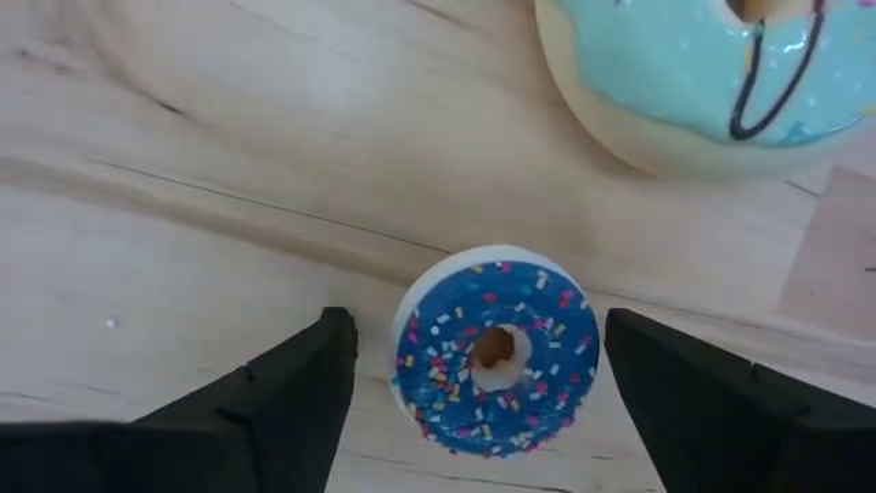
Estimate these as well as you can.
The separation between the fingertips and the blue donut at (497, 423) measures 2.6 cm.
